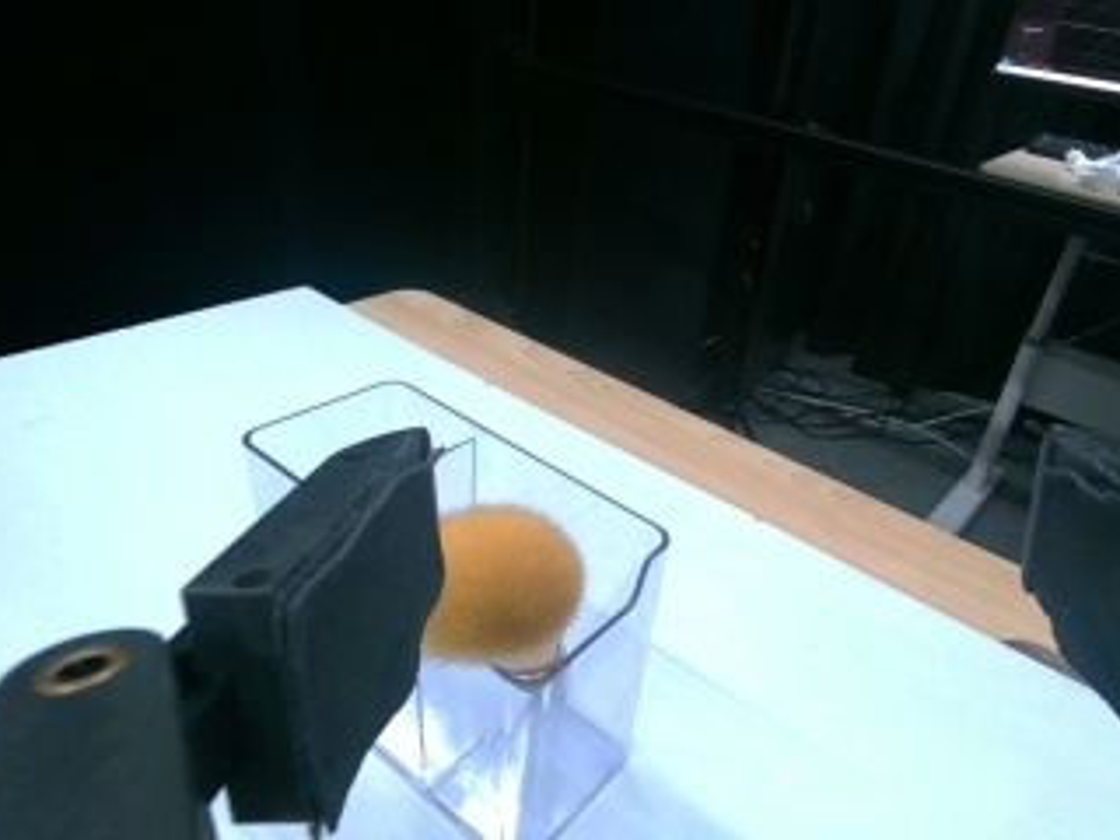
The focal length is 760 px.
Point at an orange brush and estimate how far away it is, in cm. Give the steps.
Location: (502, 586)
Opposite edges: (495, 666), (522, 504)
Size in the image = √((522 - 495)² + (666 - 504)²) = 164 px
Actual size ≈ 2.9 cm
Depth = focal length · actual size / size in the image = 760 · 2.9 / 164 = 13.4 cm
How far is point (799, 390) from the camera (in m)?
2.065
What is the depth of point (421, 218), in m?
1.481
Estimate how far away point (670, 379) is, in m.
1.752
